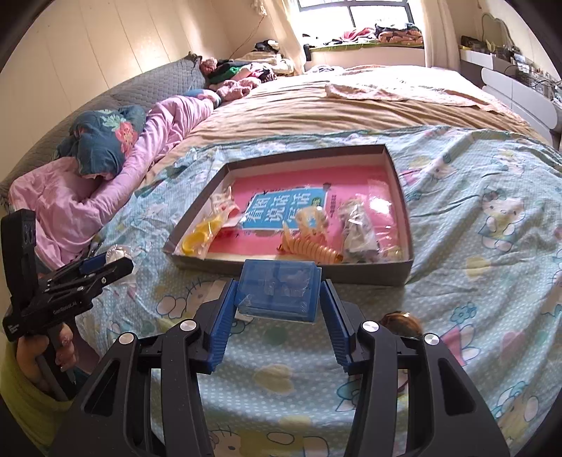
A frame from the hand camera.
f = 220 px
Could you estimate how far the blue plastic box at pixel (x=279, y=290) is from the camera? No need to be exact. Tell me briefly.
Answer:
In camera coordinates, the blue plastic box at pixel (x=279, y=290) has a depth of 10 centimeters.
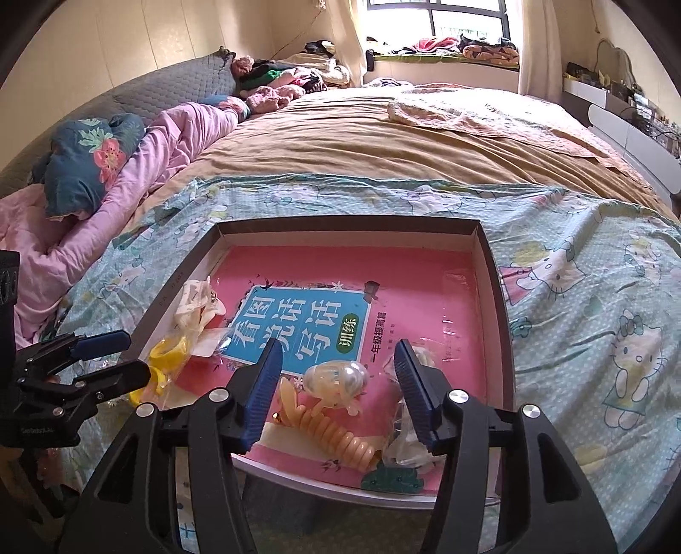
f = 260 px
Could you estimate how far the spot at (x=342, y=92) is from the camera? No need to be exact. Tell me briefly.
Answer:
In camera coordinates, the spot at (x=342, y=92) has a depth of 120 centimeters.
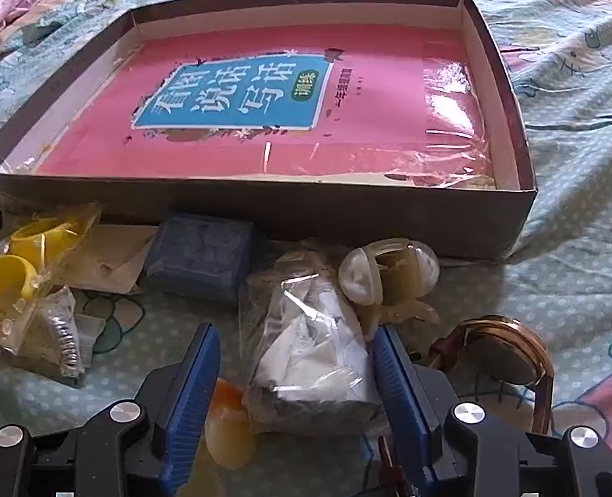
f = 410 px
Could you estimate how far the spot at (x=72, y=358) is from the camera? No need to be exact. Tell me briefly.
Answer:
In camera coordinates, the spot at (x=72, y=358) has a depth of 14 centimeters.
